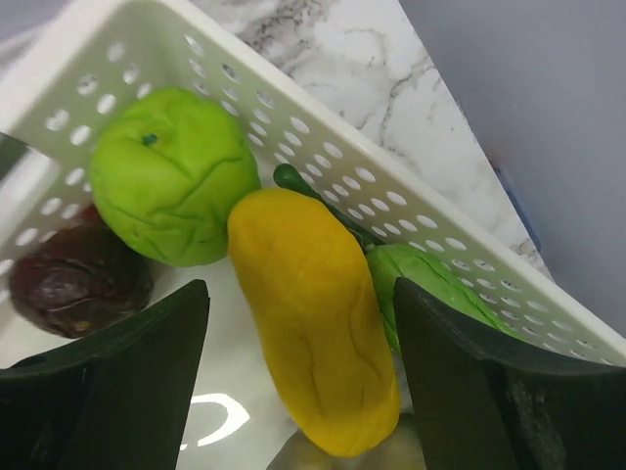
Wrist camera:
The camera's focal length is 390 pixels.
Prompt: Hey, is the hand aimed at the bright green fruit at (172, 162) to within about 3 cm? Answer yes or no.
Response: no

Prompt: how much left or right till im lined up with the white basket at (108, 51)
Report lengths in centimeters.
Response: left by 6.0 cm

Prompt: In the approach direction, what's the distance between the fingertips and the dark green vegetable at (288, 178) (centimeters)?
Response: 5.2 cm

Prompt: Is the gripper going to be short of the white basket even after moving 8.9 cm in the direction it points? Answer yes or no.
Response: no

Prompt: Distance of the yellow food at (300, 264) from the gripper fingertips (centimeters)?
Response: 2.5 cm

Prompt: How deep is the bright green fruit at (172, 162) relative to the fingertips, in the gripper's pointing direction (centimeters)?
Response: 2.2 cm

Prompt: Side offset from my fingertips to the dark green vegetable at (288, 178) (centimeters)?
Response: left by 0.6 cm

